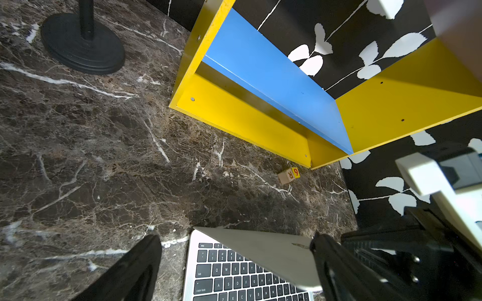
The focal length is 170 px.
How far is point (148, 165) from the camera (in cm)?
28.3
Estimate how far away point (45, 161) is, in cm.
21.2
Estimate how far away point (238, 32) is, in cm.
34.8
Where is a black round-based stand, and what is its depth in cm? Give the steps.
Pixel: (81, 43)
Edges: (58, 60), (107, 27)
Apparent size = √((107 - 58)² + (60 - 27)²) = 59 px
Real size ≈ 10.2 cm
Depth = focal length × real size / apparent size = 170 × 10.2 / 59 = 29.4 cm
